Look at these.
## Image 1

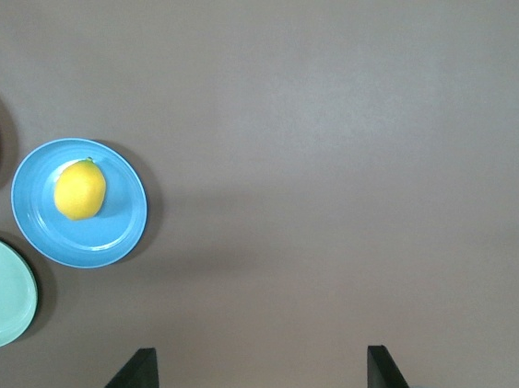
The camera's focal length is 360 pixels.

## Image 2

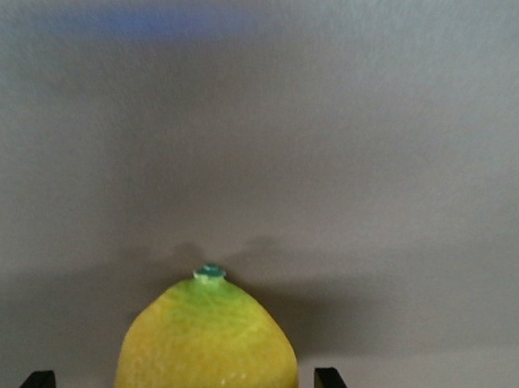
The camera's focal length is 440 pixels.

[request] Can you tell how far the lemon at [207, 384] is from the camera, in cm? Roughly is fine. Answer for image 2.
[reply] Approximately 12 cm
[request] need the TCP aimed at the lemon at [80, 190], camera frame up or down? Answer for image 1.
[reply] Up
